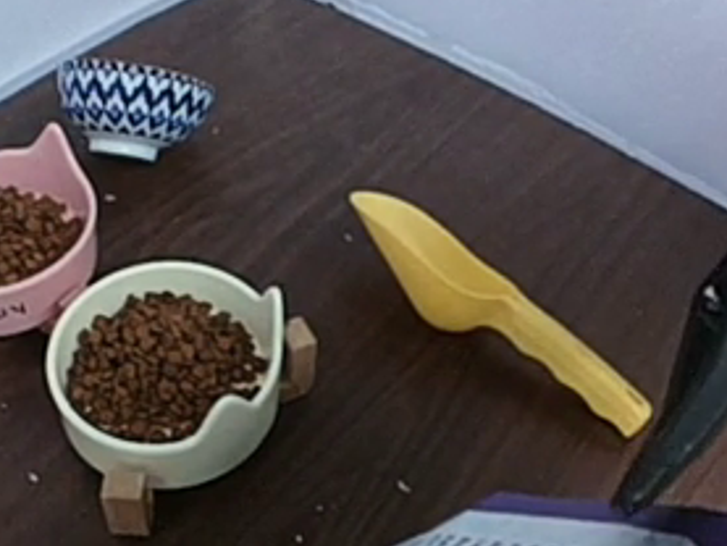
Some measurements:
- Quick one: depth of pixel 615,95?
- It's roughly 30.7 in from the lens.
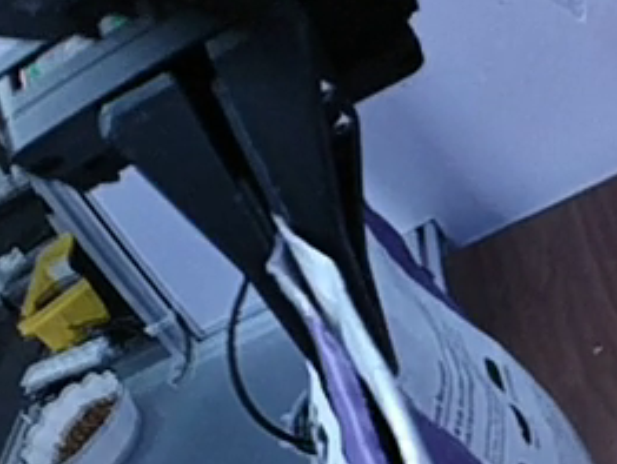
- Quick one: depth of pixel 507,78?
- It's roughly 27.0 in from the lens.
